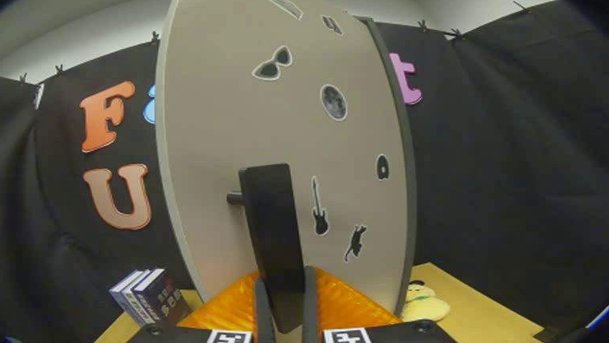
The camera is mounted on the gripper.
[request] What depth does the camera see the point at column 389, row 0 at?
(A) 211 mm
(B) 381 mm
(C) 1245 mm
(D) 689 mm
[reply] C
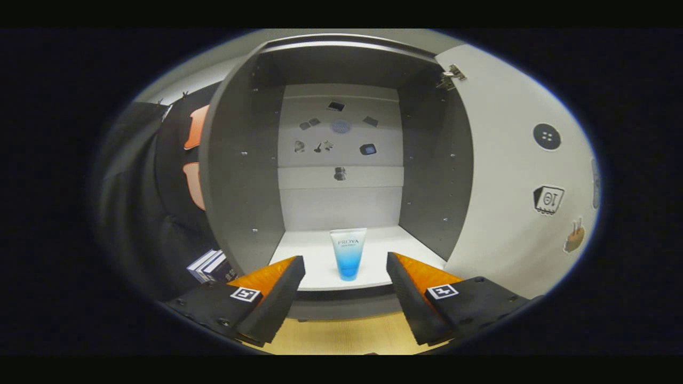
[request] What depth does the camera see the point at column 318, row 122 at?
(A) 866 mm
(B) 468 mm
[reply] B
